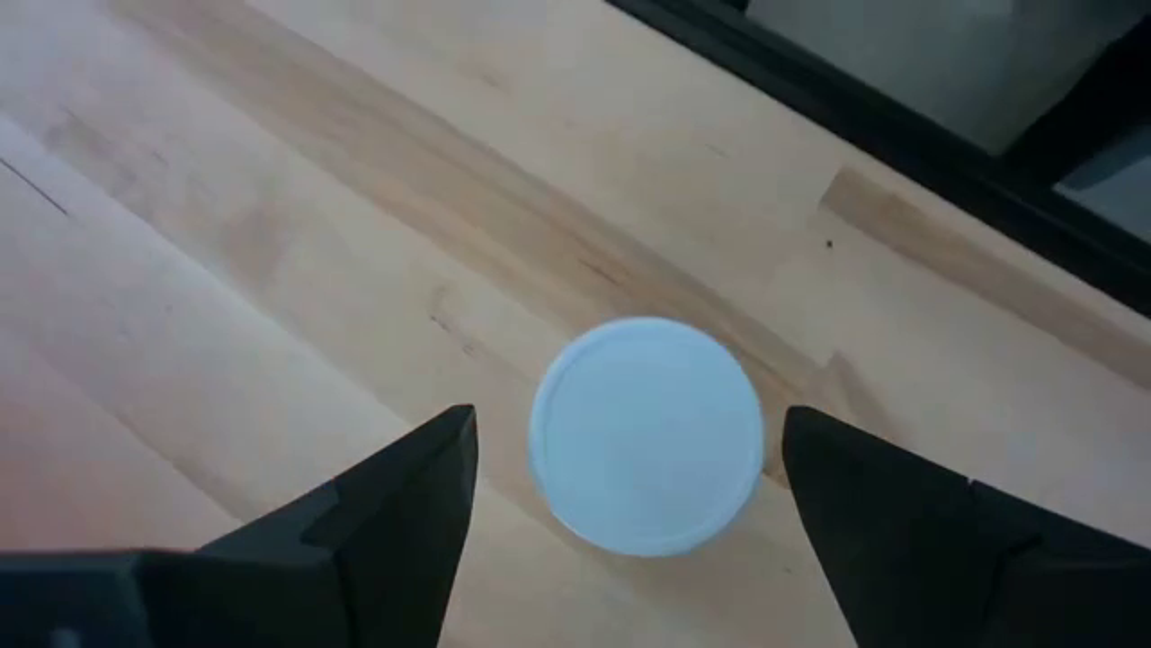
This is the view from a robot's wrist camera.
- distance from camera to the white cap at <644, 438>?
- approximately 3in
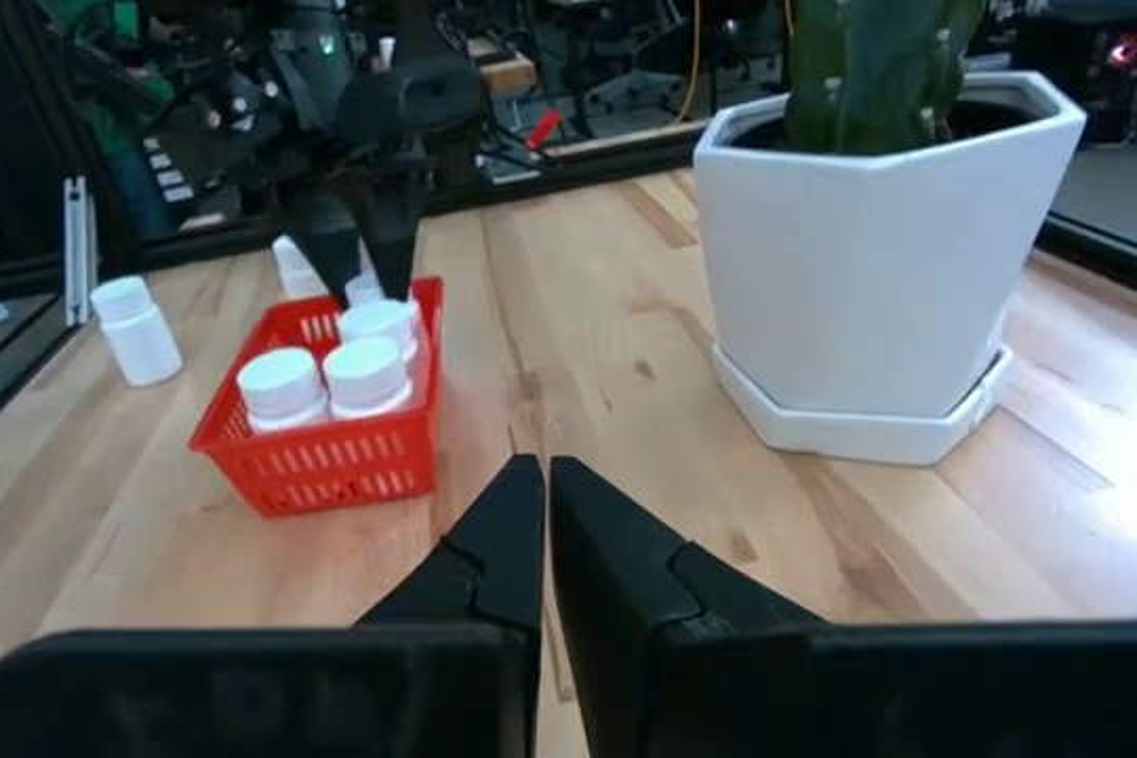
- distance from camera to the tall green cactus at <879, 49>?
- approximately 10in
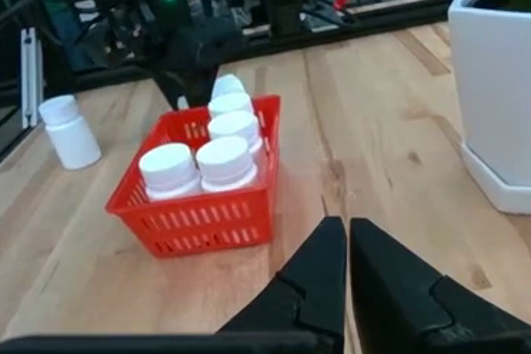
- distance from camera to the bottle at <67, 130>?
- approximately 19in
